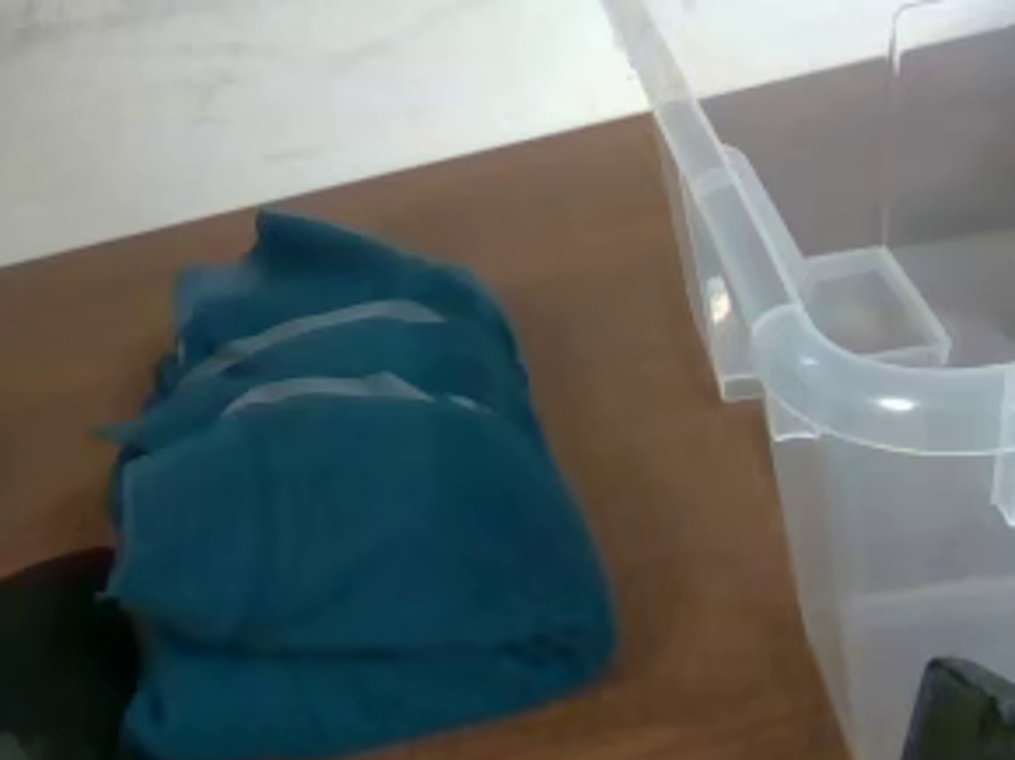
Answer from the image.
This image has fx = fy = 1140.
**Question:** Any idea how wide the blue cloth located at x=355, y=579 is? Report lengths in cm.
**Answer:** 11.6 cm

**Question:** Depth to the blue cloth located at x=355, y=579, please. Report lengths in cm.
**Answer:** 27.6 cm

